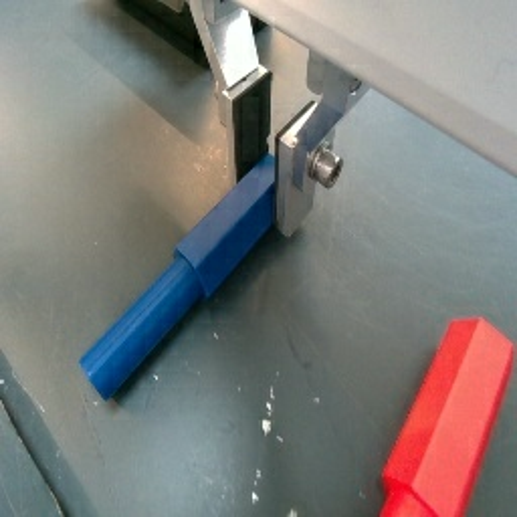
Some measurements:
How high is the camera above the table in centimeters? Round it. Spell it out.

twelve centimetres

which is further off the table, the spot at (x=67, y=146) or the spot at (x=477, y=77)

the spot at (x=477, y=77)

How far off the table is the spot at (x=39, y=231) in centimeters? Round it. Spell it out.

zero centimetres

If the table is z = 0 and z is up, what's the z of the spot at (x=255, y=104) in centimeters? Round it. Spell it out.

three centimetres

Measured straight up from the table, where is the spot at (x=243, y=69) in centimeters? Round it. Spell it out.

four centimetres

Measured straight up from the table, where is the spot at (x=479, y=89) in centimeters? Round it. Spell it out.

nine centimetres

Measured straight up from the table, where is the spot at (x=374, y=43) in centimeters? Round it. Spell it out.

nine centimetres

